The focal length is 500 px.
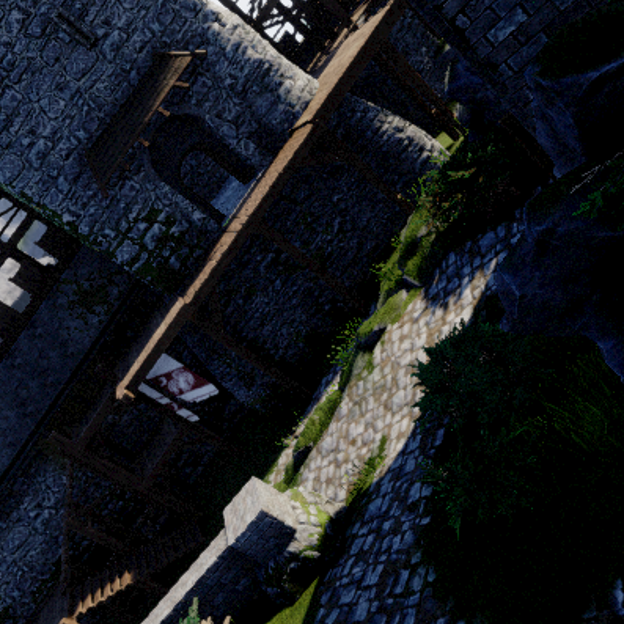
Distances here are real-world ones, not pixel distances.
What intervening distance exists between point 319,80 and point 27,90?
11.2 metres

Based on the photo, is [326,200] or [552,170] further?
[326,200]

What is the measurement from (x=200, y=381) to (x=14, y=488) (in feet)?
33.9

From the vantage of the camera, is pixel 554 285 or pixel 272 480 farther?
pixel 272 480

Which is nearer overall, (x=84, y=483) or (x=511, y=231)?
(x=511, y=231)

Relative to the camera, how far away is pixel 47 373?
19.7 meters

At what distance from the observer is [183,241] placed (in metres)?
19.5

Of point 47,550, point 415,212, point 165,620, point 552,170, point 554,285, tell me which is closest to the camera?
point 554,285

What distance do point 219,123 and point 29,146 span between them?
699cm

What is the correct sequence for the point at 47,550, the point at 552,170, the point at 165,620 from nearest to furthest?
the point at 552,170 → the point at 165,620 → the point at 47,550

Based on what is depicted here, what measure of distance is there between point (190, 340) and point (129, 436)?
20.3ft

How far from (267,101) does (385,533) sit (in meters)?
16.6

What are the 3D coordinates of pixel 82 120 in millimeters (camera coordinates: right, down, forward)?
(-8368, -6929, 17456)

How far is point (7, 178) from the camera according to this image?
55.1ft

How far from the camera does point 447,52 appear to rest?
24300 mm

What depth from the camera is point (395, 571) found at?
7.25 metres

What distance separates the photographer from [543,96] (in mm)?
3684

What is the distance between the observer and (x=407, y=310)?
1314cm

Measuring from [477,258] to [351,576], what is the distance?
23.4ft

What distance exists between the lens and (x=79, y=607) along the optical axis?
1687 cm

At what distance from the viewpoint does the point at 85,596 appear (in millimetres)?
17528

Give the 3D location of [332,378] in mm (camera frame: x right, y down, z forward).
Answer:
(622, 2466, 18685)

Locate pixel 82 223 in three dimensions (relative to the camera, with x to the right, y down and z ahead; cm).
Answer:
(-867, -329, 1795)
